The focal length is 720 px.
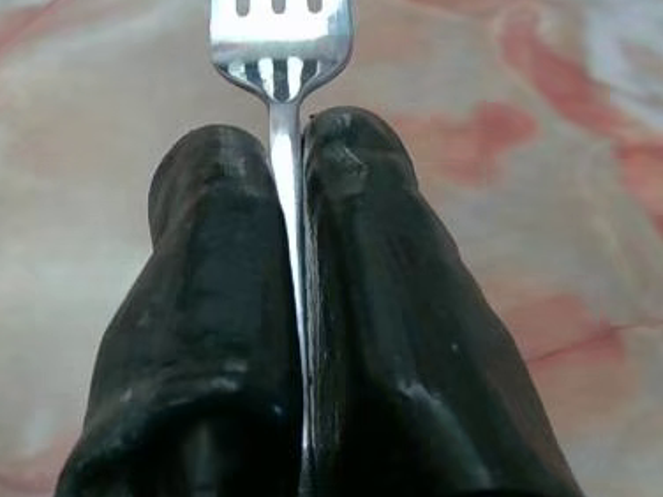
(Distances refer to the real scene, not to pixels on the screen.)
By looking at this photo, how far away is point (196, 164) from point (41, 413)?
8.3cm

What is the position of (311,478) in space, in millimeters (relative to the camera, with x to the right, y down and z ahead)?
(-2, 24, 75)

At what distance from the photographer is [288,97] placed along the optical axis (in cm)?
11.0

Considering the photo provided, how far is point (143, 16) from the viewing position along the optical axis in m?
0.226

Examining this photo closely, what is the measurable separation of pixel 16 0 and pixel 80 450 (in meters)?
0.204

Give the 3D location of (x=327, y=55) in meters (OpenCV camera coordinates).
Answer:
(-0.001, -0.030, 0.112)

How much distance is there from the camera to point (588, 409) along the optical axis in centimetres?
16.2

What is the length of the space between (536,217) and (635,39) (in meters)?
0.093

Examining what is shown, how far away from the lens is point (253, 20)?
112 mm

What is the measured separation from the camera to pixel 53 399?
0.472 ft

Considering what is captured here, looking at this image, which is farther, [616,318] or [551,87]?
[551,87]

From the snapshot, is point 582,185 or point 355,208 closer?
point 355,208

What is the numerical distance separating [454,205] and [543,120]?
0.157 ft

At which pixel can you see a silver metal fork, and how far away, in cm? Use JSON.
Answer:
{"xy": [281, 32], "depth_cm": 11.1}

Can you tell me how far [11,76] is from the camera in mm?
201

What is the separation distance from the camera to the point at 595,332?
0.574 ft

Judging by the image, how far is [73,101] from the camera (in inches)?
7.77

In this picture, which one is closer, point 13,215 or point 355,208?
point 355,208
